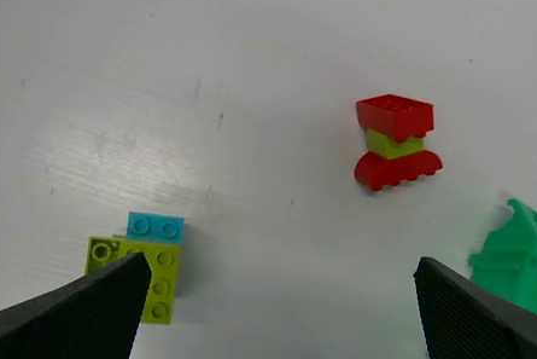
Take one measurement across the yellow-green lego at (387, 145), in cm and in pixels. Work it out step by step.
Physical span ≈ 4.0 cm
Endpoints: (367, 141), (418, 151)
Span in pixels = √((418 − 367)² + (151 − 141)²) = 52 px
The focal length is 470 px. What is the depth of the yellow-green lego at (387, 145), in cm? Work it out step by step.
Depth = focal length × physical span / span in pixels = 470 × 4.0 / 52 = 36.2 cm
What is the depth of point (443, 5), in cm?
41.1
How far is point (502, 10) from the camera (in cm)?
42.3
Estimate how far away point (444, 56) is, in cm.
40.9
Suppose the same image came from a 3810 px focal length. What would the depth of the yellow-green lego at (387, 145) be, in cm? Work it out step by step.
Depth = focal length × physical span / span in pixels = 3810 × 4.0 / 52 = 293.1 cm
